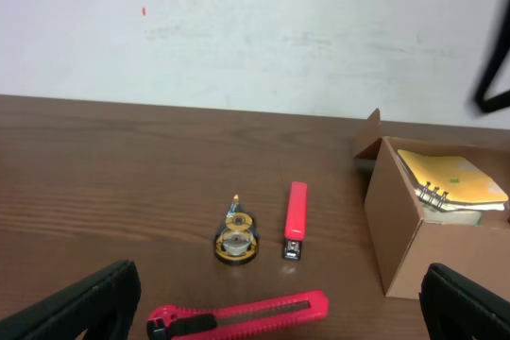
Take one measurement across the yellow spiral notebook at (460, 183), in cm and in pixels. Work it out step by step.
Actual size ≈ 8.5 cm
Endpoints: (411, 178), (501, 188)
Apparent size = √((501 − 411)² + (188 − 178)²) = 91 px
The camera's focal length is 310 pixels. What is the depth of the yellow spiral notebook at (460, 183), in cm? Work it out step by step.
Depth = focal length × actual size / apparent size = 310 × 8.5 / 91 = 29.0 cm
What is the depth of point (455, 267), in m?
0.252
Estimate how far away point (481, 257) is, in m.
0.242
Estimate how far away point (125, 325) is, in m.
0.092
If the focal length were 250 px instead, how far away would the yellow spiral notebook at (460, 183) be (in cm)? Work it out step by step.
Depth = focal length × actual size / apparent size = 250 × 8.5 / 91 = 23.4 cm
